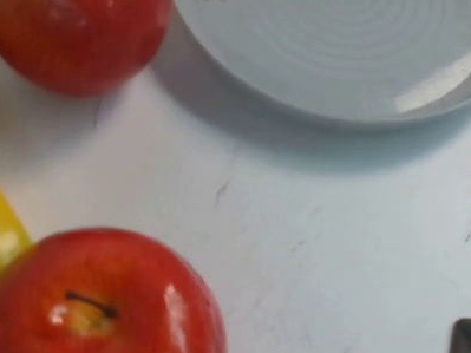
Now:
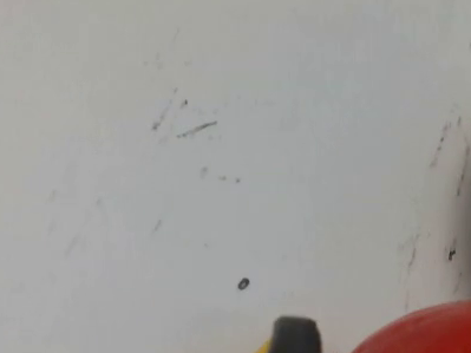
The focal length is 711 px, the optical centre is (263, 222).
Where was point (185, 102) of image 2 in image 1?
out of view
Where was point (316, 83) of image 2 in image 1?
out of view
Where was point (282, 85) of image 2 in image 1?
out of view
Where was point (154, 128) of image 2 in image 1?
out of view
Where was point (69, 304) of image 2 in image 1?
out of view
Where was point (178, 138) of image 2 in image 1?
out of view
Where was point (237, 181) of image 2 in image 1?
out of view
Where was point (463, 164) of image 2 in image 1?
out of view
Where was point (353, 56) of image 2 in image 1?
out of view
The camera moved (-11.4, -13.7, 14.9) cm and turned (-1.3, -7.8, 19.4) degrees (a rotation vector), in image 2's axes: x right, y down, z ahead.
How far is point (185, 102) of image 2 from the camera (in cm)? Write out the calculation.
In image 1: out of view, so can't triangulate
Depth ≈ 26.2 cm
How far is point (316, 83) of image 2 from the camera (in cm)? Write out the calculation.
In image 1: out of view, so can't triangulate
Depth ≈ 25.4 cm
